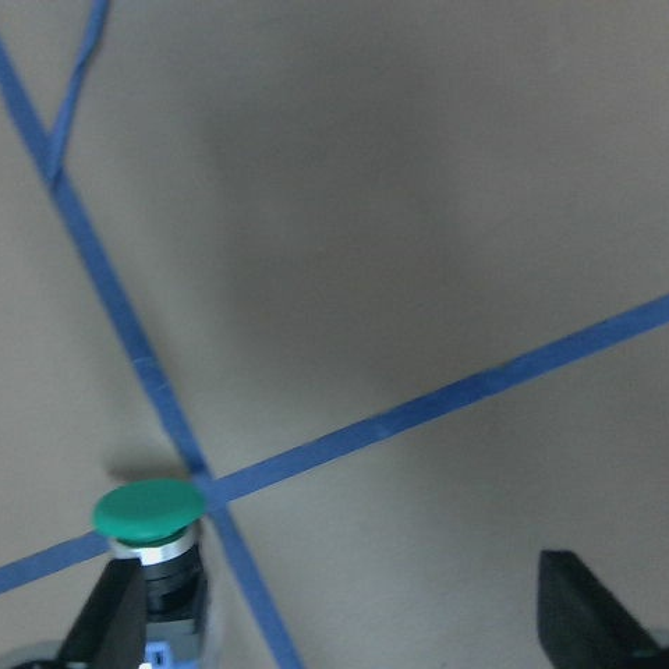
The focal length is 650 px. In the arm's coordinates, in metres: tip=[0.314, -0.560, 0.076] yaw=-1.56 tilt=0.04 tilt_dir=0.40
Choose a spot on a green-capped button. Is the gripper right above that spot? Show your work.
Green-capped button: at (147, 512)
Spot straight below the gripper: (323, 471)
Offset right in the picture ≈ -0.064 m
Offset up in the picture ≈ -0.009 m
Picture right, in the arm's axes = (cos(yaw), sin(yaw)) = (cos(-1.56), sin(-1.56)) = (0.011, -1.000)
Picture up, in the arm's axes = (-sin(yaw), cos(yaw)) = (1.000, 0.011)
Move = offset right · picture right + offset up · picture up = -0.064 · (0.011, -1.000) + (-0.009) · (1.000, 0.011) = (-0.010, 0.064) m
Target = tip + move = (0.314, -0.560) + (-0.010, 0.064) = (0.304, -0.496) m
Distance to move = √((-0.010)² + 0.064²) = 0.065 m
Lined up (within 0.02 m)? 0.065 ≥ 0.02, so no
